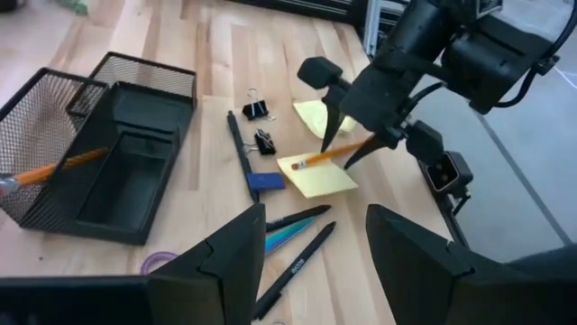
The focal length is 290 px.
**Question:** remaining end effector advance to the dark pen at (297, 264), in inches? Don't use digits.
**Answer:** Six inches

